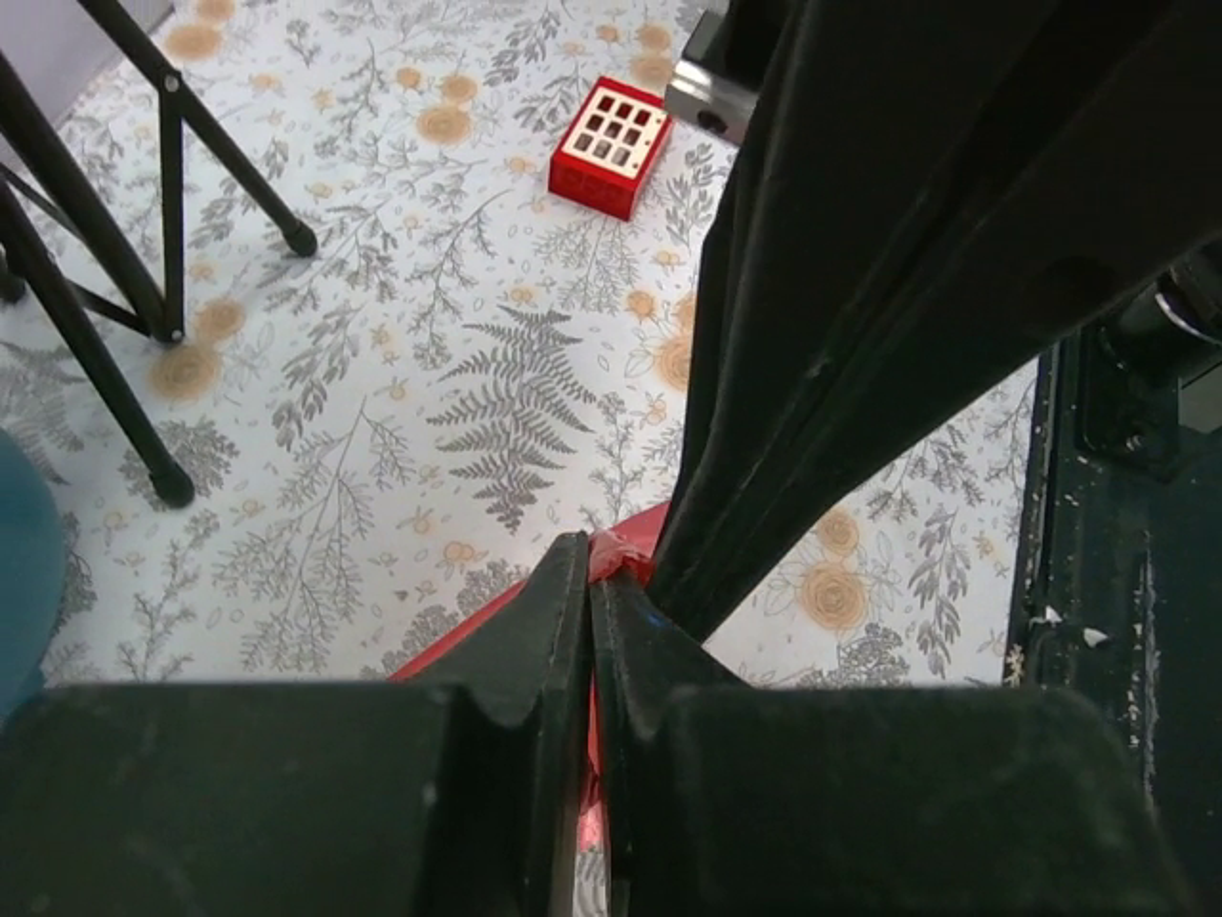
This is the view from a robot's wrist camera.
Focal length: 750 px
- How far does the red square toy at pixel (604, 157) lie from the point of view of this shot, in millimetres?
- 520 millimetres.
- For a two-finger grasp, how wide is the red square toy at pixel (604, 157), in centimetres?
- 6.5 centimetres.
